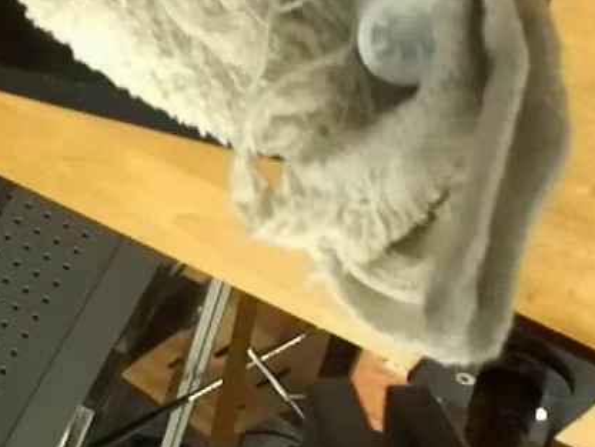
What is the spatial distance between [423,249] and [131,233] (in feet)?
1.22

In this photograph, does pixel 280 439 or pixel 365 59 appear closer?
pixel 365 59

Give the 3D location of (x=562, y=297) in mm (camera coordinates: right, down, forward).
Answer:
(114, 33, 470)

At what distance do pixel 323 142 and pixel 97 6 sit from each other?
79 mm

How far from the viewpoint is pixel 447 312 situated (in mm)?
178

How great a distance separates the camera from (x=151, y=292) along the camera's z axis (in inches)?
52.41

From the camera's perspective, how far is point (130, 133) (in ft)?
1.61

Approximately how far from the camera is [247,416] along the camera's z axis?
2177 millimetres

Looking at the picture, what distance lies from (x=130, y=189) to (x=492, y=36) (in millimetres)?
374

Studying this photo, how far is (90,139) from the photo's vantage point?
1.654ft

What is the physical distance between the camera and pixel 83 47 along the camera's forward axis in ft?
0.84

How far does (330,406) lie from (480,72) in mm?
59

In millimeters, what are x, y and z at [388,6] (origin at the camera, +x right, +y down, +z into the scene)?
(15, -36, 182)

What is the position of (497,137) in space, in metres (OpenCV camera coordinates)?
(0.030, -0.013, 0.166)

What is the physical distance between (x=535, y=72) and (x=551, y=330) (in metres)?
0.34

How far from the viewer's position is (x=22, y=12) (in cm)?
26.6

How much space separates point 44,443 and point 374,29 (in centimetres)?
101.1

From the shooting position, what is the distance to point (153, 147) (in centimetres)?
49.3

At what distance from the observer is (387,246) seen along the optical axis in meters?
0.20
